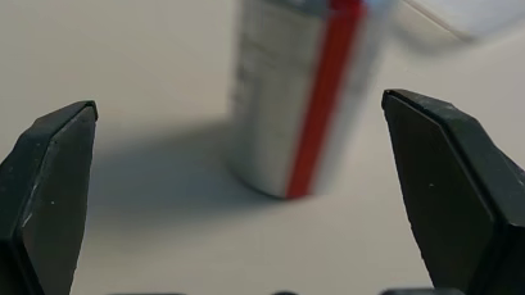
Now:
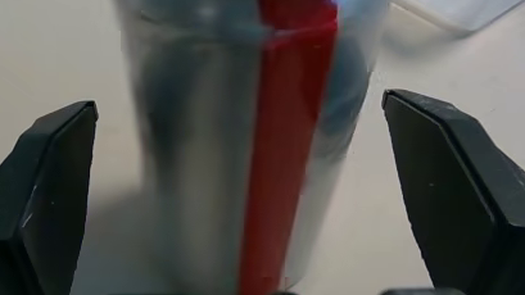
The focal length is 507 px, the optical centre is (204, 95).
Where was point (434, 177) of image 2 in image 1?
on the gripper
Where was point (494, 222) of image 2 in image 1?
on the gripper
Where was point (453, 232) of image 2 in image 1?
on the gripper
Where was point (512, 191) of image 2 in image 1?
on the gripper
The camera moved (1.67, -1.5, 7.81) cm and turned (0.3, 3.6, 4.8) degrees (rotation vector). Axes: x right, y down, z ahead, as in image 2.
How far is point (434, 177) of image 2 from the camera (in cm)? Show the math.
In image 1: it moves with the camera, so can't triangulate
Depth ≈ 10.0 cm
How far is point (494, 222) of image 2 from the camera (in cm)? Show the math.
In image 1: it moves with the camera, so can't triangulate
Depth ≈ 7.9 cm
